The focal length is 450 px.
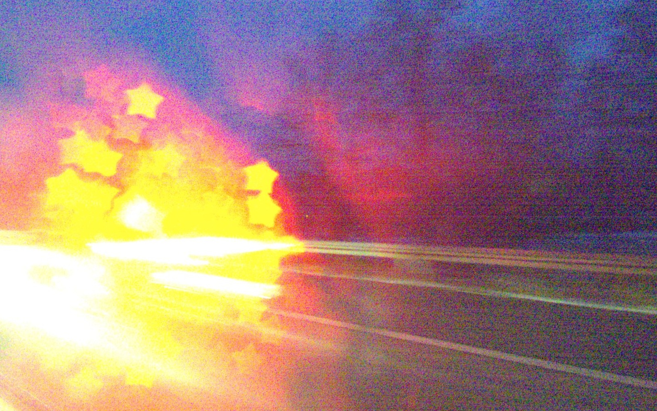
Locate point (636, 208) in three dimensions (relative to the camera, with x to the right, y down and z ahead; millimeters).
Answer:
(19273, 190, 30307)

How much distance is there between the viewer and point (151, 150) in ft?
201

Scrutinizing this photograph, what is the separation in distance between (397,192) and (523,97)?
8.15 metres

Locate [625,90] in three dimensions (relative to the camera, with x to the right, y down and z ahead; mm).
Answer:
(19674, -7484, 32075)

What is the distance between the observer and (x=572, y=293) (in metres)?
7.75

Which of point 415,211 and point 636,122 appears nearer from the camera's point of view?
point 415,211

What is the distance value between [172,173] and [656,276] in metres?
62.9

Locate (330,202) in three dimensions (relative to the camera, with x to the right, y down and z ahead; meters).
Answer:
(0.10, -0.23, 31.96)

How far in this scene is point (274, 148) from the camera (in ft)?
105

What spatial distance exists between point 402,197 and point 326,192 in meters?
5.07

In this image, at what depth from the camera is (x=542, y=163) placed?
26.4 metres

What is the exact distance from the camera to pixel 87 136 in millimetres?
58000

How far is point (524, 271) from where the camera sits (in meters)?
10.1

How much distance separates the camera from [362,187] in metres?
27.9

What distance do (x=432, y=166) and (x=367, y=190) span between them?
4.04m

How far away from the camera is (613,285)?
8002mm

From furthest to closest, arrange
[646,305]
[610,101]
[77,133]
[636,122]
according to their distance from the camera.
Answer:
[77,133]
[610,101]
[636,122]
[646,305]

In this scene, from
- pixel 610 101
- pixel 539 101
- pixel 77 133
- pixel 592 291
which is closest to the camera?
pixel 592 291

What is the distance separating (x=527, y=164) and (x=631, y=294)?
20355 millimetres

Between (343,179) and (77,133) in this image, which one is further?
(77,133)

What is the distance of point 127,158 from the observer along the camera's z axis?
58.3m

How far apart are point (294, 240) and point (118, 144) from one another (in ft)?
213

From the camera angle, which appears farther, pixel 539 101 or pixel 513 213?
pixel 513 213
